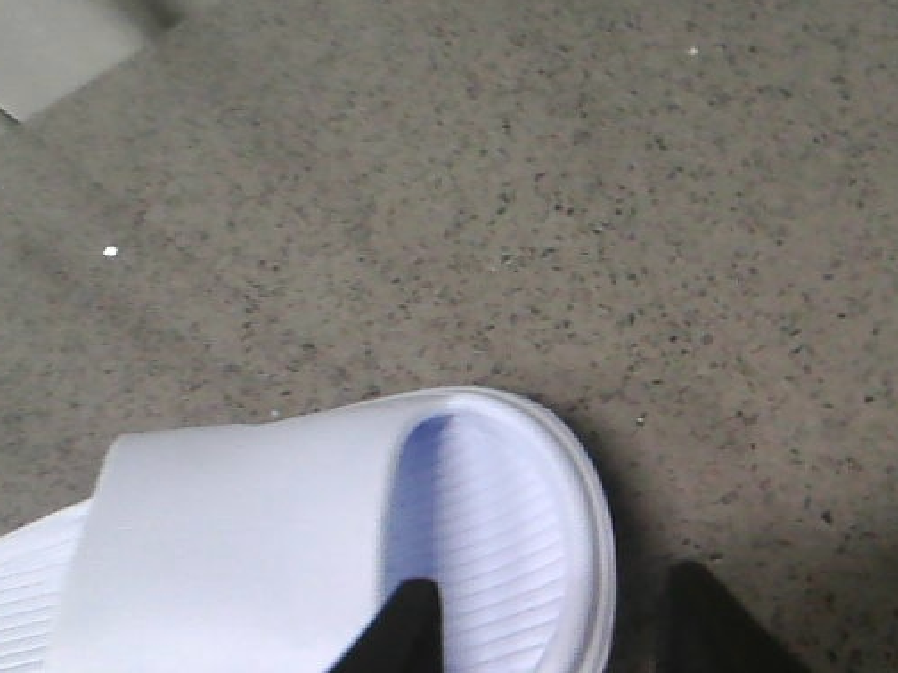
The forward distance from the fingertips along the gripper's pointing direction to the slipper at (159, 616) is 0.067 m.
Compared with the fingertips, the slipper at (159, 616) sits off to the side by 0.086 m left.
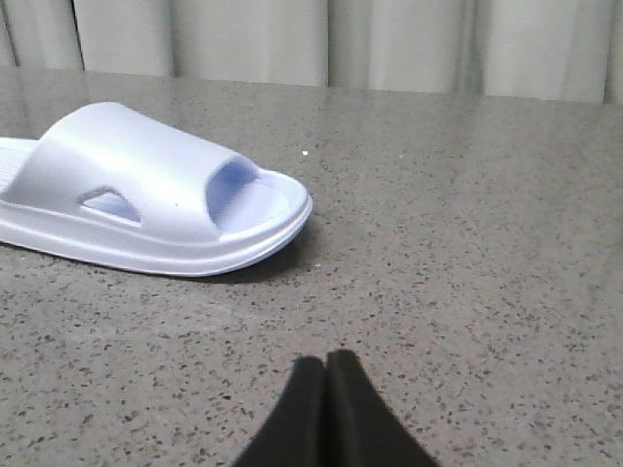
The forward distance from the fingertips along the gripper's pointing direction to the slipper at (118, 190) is 0.161 m.
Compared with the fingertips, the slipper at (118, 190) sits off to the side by 0.096 m left.
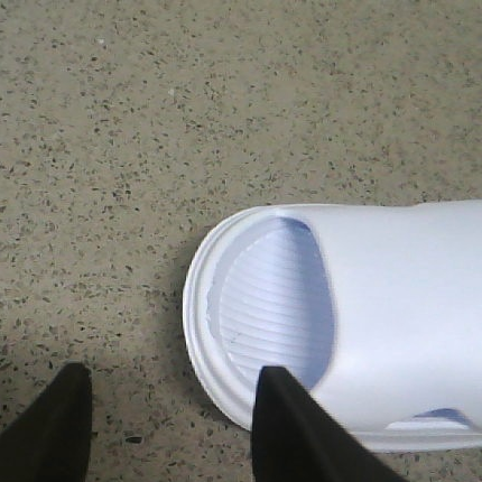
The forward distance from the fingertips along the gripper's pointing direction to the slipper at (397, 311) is 0.070 m.
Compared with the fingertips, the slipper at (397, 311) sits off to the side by 0.075 m right.
